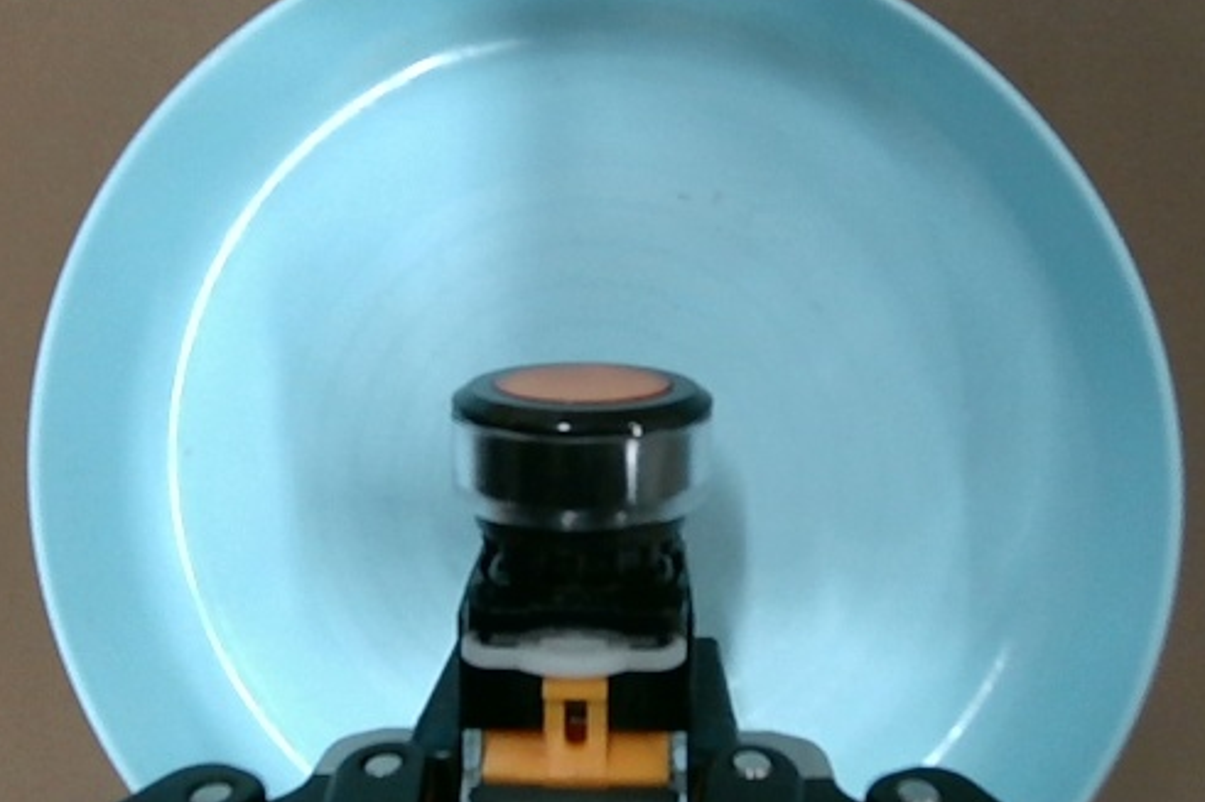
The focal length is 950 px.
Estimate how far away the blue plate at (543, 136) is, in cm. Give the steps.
Physical span: about 17.9 cm
Opposite edges: (48, 331), (1168, 391)
Span in pixels = sqrt((1168 - 48)^2 + (391 - 331)^2) = 1122 px
Distance from the camera = focal length * physical span / span in pixels = 950 * 17.9 / 1122 = 15.2 cm
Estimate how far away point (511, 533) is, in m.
0.12
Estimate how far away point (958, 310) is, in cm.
15.5
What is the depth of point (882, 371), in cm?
15.8
